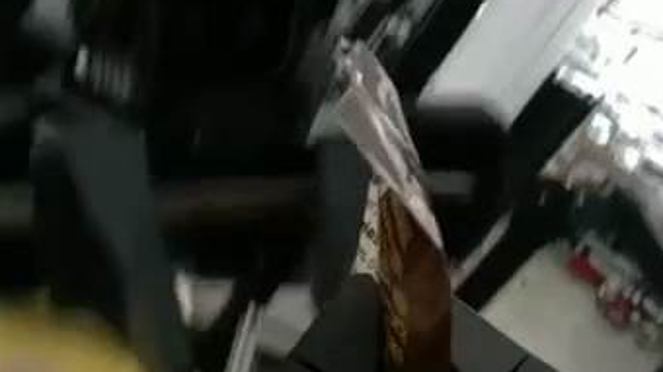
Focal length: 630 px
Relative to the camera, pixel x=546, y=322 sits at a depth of 502.3 centimetres.
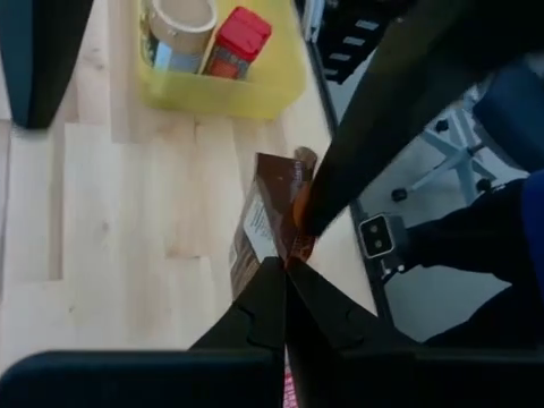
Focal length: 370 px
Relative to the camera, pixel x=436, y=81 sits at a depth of 8.7 centimetres.
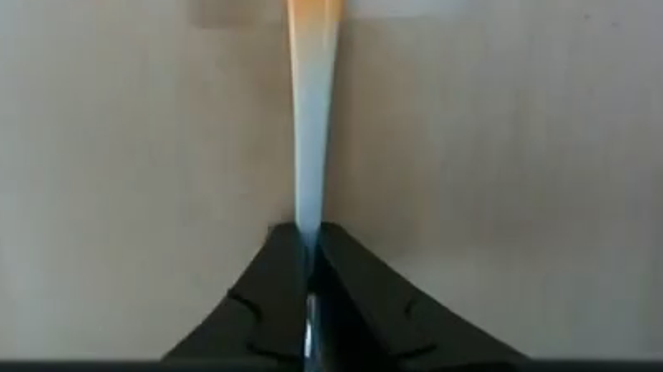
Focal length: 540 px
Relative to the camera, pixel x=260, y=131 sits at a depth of 9.5 centimetres.
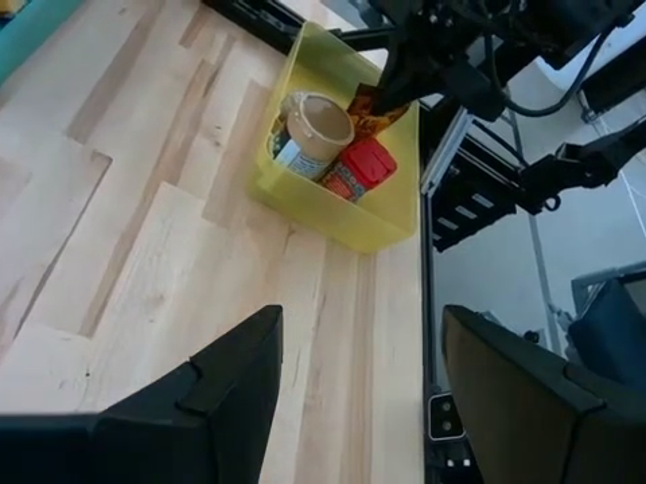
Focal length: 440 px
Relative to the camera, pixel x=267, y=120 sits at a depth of 48.7 centimetres.
